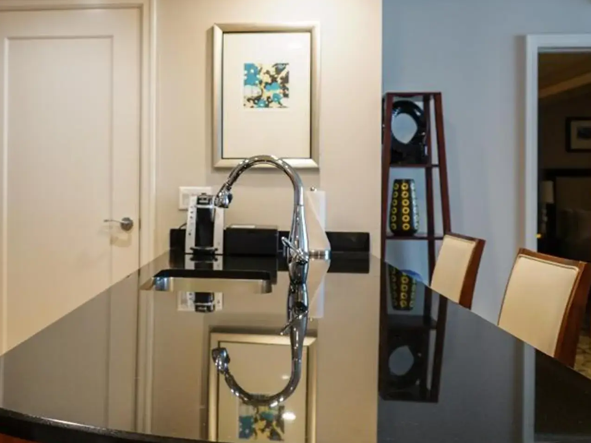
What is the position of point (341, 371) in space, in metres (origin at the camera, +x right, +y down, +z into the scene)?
(0.06, 0.20, 0.87)

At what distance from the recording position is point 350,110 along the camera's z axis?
307 cm

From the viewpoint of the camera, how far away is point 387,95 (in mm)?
3482

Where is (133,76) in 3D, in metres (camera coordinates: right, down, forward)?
(-0.77, -0.68, 3.05)

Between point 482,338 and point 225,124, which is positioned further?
point 225,124

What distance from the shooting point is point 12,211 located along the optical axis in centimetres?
305

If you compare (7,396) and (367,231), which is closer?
(7,396)

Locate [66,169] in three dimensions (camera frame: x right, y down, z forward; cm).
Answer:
(-111, -25, 306)

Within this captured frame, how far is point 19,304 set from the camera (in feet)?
10.0

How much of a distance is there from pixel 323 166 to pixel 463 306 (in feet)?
4.81

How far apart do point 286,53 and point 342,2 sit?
0.34 meters

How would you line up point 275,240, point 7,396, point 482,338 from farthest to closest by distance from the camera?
1. point 275,240
2. point 482,338
3. point 7,396

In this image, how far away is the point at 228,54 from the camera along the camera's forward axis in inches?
120

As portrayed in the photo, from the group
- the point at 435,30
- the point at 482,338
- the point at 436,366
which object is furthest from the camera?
the point at 435,30

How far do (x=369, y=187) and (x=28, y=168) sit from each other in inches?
63.7

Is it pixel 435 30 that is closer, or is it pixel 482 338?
pixel 482 338

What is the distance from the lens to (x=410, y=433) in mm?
642

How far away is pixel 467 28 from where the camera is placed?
3.75 m

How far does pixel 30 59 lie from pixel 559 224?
17.3 ft

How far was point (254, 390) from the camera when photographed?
76cm

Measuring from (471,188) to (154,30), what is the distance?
6.18ft

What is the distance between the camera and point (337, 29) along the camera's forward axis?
3058 millimetres

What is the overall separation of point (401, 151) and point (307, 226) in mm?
1000
